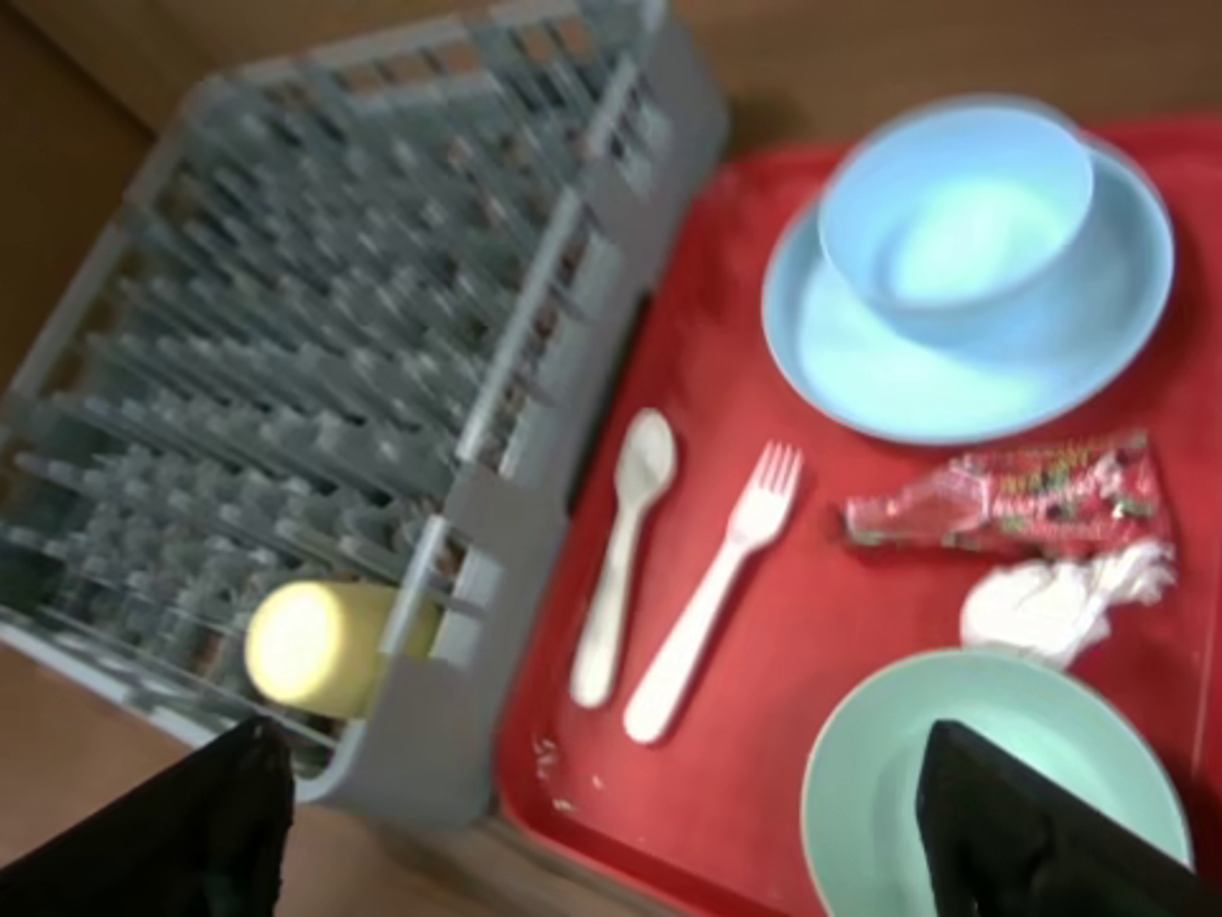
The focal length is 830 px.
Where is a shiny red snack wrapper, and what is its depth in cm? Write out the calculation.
Position in the image: (1055, 500)
Opposite edges: (997, 453), (1011, 554)
Apparent size = √((1011 − 997)² + (554 − 453)²) = 102 px
True size ≈ 4.6 cm
Depth = focal length × true size ÷ apparent size = 830 × 4.6 ÷ 102 = 37.4 cm
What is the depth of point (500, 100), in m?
0.59
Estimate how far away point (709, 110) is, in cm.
52.4
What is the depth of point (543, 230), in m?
0.57
